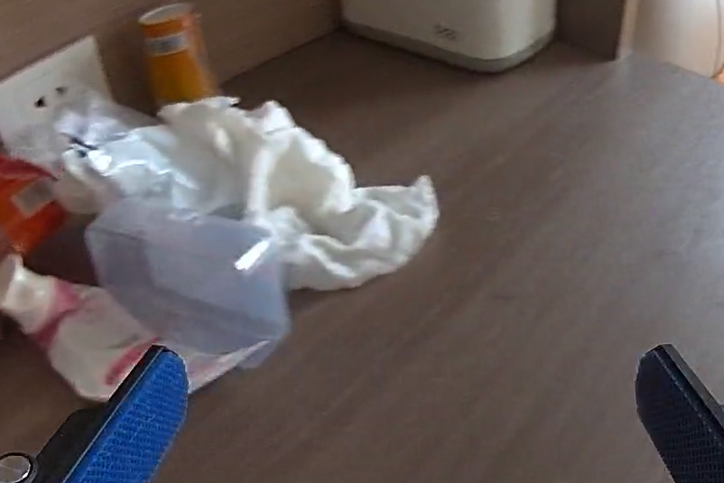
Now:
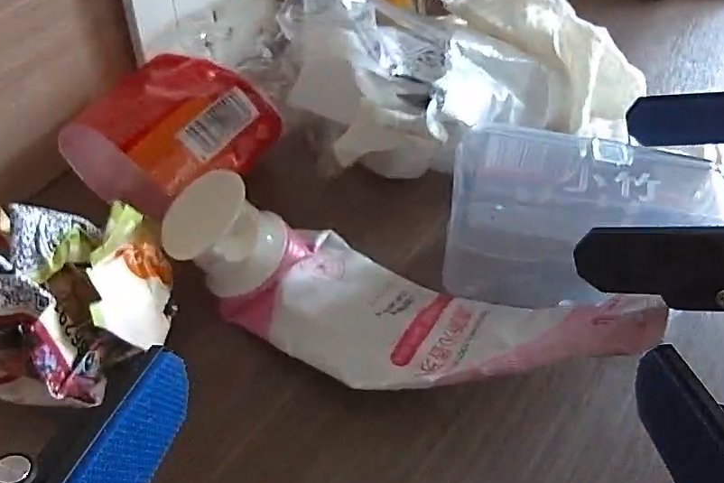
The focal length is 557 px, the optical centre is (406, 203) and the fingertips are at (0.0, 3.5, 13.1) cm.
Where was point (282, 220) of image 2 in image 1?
[57, 281]
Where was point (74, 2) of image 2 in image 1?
out of view
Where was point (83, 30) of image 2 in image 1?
out of view
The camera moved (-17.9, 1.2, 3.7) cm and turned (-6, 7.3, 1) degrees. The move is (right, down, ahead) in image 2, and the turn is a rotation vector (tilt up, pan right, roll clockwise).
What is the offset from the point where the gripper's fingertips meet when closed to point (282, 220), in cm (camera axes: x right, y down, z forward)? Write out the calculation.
Match in image 1: (57, 281)
Lens distortion: too large to triangulate
Depth by eye ≈ 17.1 cm
Right of the camera = (x − centre x) × depth ÷ focal length = (282 − 406) × 17.1 ÷ 557 = -3.8 cm
Down from the camera = (y − centre y) × depth ÷ focal length = (220 − 203) × 17.1 ÷ 557 = 0.5 cm
From the fingertips = (right, down, depth) − fingertips = (-3.8, 0.5, 17.1) − (0.0, 3.5, 13.1) = (-3.8, -3.0, 4.0) cm
Between the fingers? no
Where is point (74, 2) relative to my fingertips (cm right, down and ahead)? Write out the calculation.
Match in image 1: out of view, so can't triangulate
Depth by eye ≈ 18.4 cm
Right of the camera ≈ -13.3 cm
Down from the camera ≈ -8.1 cm
From the fingertips = (right, down, depth) − fingertips = (-13.3, -8.1, 18.4) − (0.0, 3.5, 13.1) = (-13.3, -11.6, 5.3) cm
Between the fingers? no
